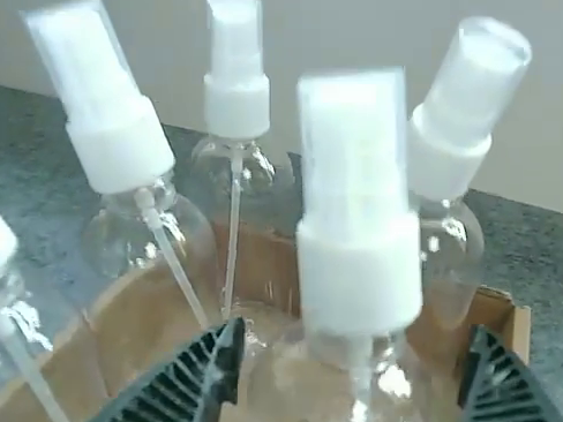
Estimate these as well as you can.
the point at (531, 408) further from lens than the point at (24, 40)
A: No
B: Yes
A
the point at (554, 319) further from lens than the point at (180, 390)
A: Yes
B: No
A
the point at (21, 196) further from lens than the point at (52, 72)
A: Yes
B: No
A
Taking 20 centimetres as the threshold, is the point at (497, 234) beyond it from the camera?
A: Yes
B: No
A
